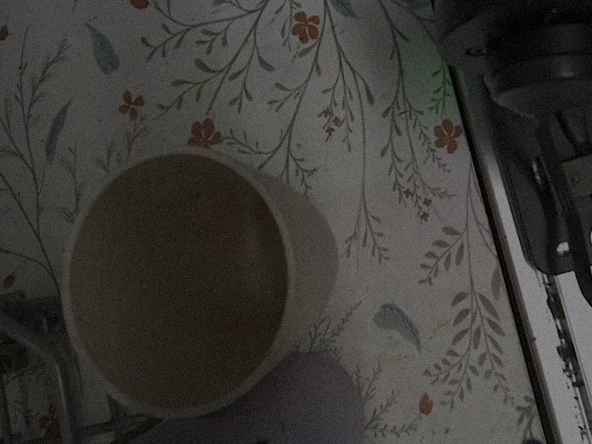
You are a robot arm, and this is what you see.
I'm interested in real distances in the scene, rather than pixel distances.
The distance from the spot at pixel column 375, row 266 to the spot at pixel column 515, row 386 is 87 millimeters.
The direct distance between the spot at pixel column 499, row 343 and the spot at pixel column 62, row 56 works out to 278 millimeters.
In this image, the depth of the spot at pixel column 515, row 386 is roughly 235 millimeters.
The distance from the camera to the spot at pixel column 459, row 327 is 243 millimeters.
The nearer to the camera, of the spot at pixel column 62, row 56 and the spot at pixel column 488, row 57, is the spot at pixel column 488, row 57.
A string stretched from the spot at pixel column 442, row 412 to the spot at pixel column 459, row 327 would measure 39 millimeters.
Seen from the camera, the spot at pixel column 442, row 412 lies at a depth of 246 millimeters.
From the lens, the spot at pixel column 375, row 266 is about 256 millimeters away.
